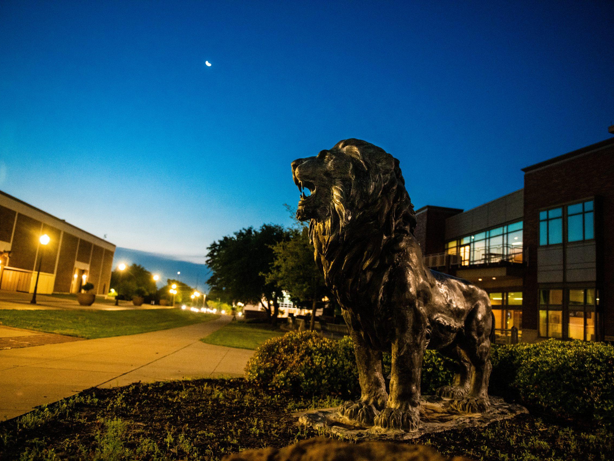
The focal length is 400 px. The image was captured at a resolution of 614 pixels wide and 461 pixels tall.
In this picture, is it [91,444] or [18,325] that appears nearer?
[91,444]

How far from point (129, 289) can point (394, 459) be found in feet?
204

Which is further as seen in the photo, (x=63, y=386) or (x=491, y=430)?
(x=63, y=386)

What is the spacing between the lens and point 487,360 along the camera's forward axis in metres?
4.27

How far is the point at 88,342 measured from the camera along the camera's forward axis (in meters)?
10.1

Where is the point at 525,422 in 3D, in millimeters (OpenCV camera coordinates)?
(2325, 2041, 4238)

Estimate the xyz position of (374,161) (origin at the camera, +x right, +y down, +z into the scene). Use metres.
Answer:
(0.51, -0.52, 3.02)

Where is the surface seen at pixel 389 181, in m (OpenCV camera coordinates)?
(0.63, -0.37, 3.03)

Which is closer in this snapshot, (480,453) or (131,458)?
(131,458)

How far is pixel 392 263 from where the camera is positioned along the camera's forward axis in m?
3.25

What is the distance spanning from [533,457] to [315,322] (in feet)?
85.2

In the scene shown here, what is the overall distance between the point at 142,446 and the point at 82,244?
171 feet

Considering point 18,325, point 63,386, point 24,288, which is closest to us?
point 63,386

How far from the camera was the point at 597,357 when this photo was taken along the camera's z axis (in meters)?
4.67

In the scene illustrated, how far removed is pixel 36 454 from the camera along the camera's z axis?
246 cm

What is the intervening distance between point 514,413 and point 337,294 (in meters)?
2.71

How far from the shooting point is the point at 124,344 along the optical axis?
1055 cm

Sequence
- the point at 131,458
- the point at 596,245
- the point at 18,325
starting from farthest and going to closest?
the point at 596,245 > the point at 18,325 > the point at 131,458

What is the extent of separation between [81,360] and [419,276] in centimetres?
634

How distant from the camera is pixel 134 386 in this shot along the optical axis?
16.5 ft

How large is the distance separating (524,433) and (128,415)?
3.74m

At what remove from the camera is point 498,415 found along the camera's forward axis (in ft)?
13.7

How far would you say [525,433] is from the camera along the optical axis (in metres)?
3.85
